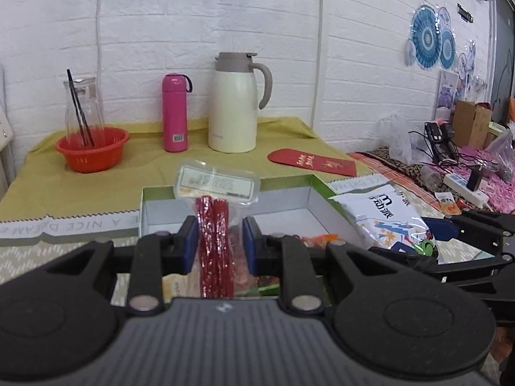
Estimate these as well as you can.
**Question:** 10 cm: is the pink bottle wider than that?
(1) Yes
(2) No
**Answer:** 2

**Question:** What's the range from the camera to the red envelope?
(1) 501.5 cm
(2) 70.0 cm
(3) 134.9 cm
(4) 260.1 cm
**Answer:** 2

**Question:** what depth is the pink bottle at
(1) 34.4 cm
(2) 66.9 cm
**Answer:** 2

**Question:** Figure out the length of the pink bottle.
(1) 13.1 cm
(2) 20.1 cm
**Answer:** 2

